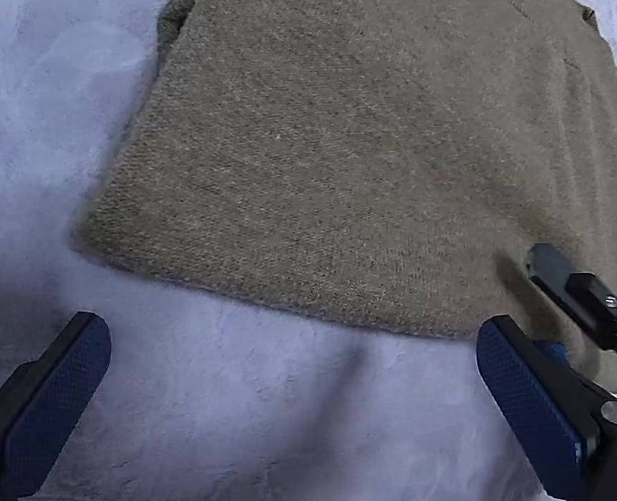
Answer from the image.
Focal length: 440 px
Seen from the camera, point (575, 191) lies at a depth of 0.253 meters.
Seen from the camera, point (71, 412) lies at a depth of 0.086 meters.
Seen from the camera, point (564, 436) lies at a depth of 0.068 meters.
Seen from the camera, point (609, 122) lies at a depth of 0.306 meters.
